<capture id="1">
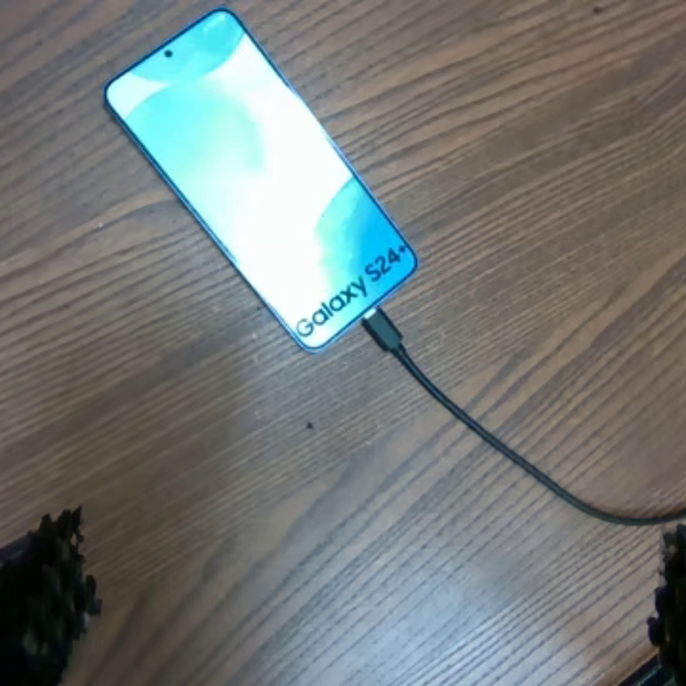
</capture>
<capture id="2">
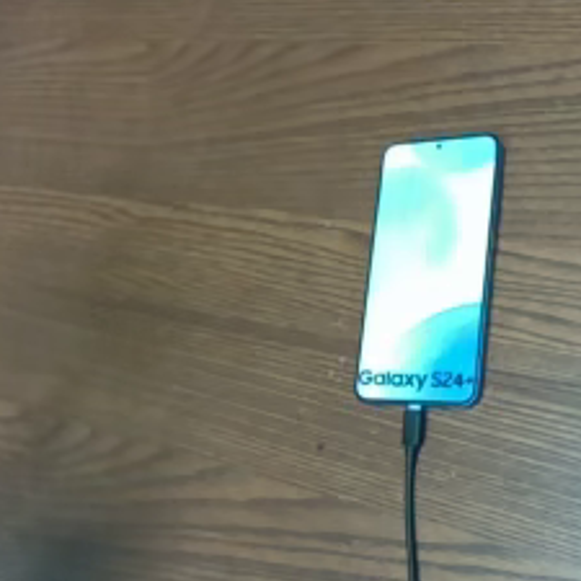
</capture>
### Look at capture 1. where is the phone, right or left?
left

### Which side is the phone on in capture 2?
right

